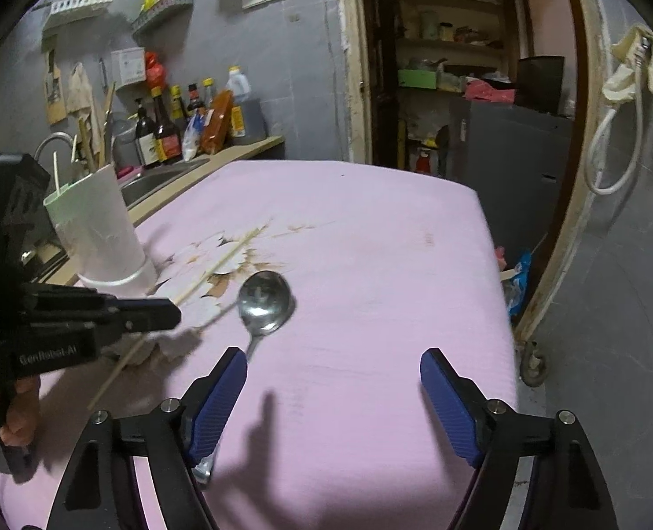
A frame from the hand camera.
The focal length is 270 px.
Hey, which is nearer the camera, the point at 338,315 or the point at 460,183? Reply in plain English.
Of the point at 338,315 and the point at 460,183, nearest the camera position is the point at 338,315.
How far is the spoon at pixel 265,300 to the pink flowered cloth at pixel 377,249? (in mm) Reply in plain English.
Going straight from the spoon at pixel 265,300 to the pink flowered cloth at pixel 377,249 covers 113 mm.
Give the depth of the spoon at pixel 265,300 relative to the camera. (in mm) Reply in plain English.
Looking through the camera, the spoon at pixel 265,300 is about 180 mm away.
What's the depth of the pink flowered cloth at pixel 377,249 in this frame? (in mm) Reply in plain English.
The distance from the camera to the pink flowered cloth at pixel 377,249 comes out to 241 mm.
